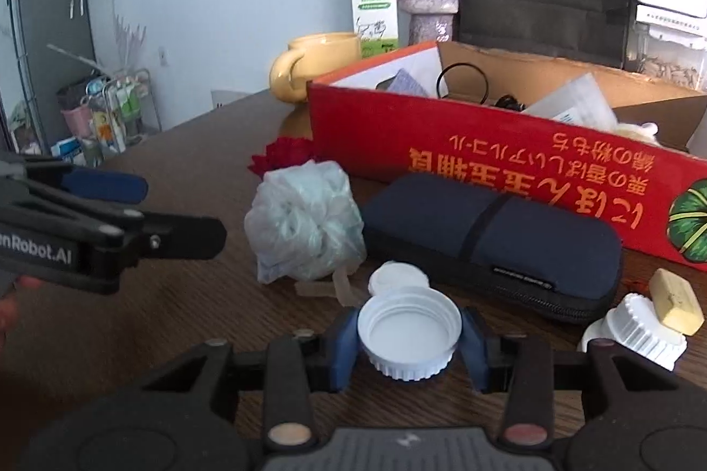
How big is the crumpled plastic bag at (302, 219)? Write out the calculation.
True span ≈ 5.8 cm
Edges: (292, 166), (314, 279)
Span in pixels = √((314 - 292)² + (279 - 166)²) = 115 px
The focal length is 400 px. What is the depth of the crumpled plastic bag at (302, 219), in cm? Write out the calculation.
Depth = focal length · true span / span in pixels = 400 · 5.8 / 115 = 20.2 cm
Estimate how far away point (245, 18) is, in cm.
96.8
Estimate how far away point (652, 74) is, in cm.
44.2
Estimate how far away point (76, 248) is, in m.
0.081
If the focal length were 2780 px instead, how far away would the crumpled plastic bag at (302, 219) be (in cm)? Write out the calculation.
Depth = focal length · true span / span in pixels = 2780 · 5.8 / 115 = 140.2 cm
